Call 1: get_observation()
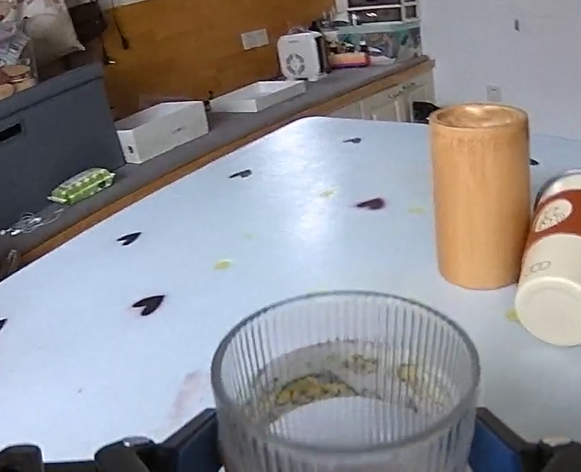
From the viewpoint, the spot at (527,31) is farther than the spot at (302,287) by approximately 1.8 m.
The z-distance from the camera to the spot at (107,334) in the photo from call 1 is 0.4 m.
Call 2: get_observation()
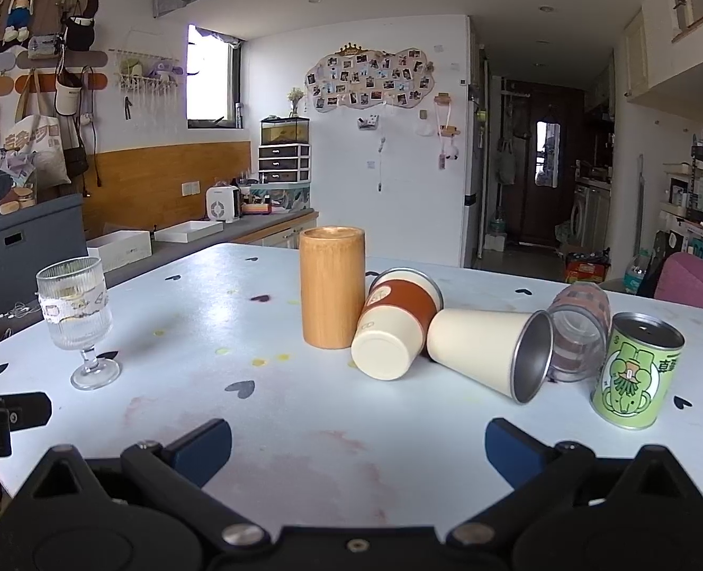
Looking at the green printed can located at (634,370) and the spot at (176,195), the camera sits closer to the green printed can located at (634,370).
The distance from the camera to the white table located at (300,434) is 0.3 m.
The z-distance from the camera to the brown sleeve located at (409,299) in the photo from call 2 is 0.4 m.
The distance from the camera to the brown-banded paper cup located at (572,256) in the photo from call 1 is 0.3 m.
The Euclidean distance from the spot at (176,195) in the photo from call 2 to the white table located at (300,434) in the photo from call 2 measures 2.4 m.
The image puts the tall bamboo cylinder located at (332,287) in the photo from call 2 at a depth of 0.4 m.
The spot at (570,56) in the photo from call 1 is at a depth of 2.1 m.
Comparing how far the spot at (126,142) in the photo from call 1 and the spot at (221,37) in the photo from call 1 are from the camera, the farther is the spot at (221,37) in the photo from call 1.
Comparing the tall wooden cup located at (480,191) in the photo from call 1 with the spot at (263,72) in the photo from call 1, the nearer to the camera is the tall wooden cup located at (480,191) in the photo from call 1.
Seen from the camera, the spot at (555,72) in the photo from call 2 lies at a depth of 3.0 m.
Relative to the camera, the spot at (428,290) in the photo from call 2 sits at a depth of 0.4 m.
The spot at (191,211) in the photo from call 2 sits 2.5 m from the camera.
